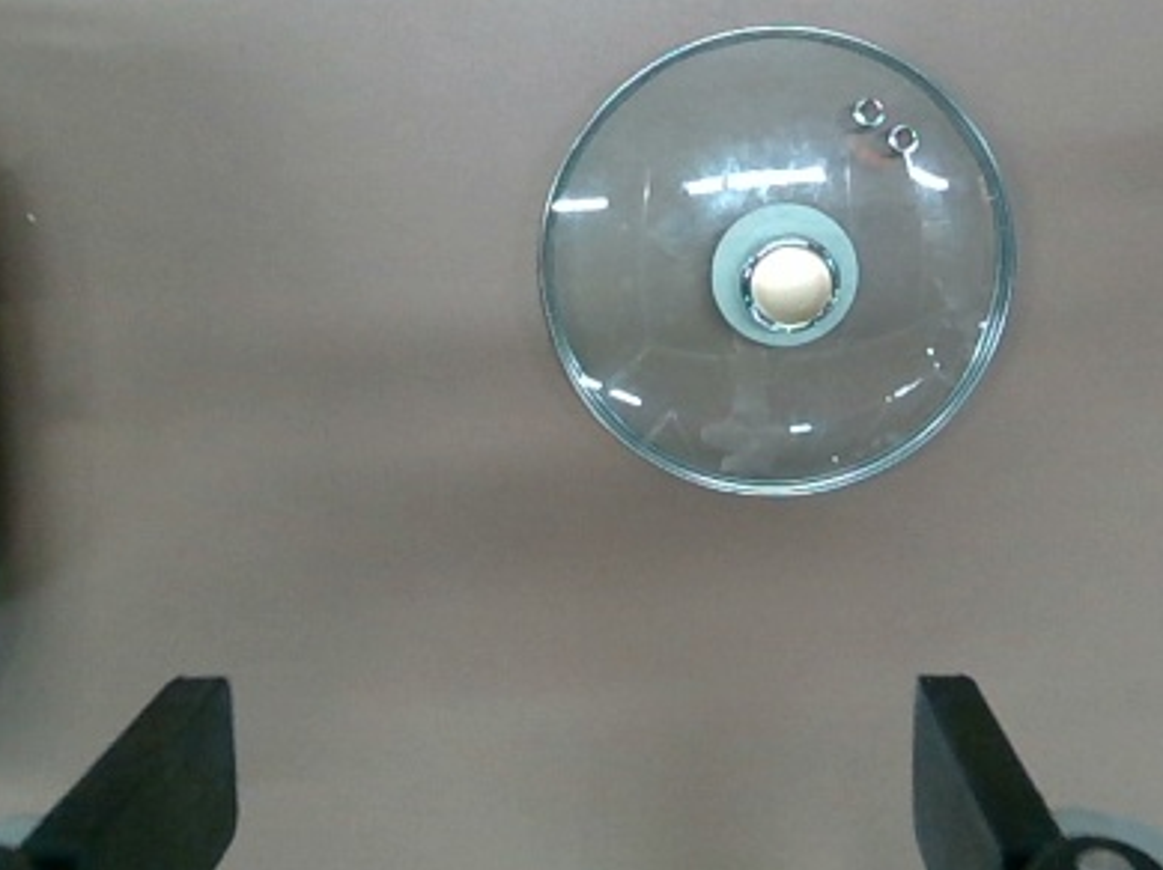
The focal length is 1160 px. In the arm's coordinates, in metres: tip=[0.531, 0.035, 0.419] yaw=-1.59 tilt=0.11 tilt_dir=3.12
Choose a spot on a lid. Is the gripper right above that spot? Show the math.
Lid: at (776, 230)
Going straight down, the gripper lands at: (630, 225)
Offset right in the image: about 0.070 m
Offset up in the image: about 0.001 m
Image right, in the arm's axes = (cos(yaw), sin(yaw)) = (cos(-1.59), sin(-1.59)) = (-0.019, -1.000)
Image up, in the arm's axes = (-sin(yaw), cos(yaw)) = (1.000, -0.019)
Move = offset right * image right + offset up * image up = 0.070 * (-0.019, -1.000) + 0.001 * (1.000, -0.019) = (0.000, -0.070) m
New position = tip + move = (0.531, 0.035) + (0.000, -0.070) = (0.531, -0.035) m
Distance to move = sqrt(0.000^2 + (-0.070)^2) = 0.070 m
Lined up (within 0.02 m)? 0.070 >= 0.02, so no
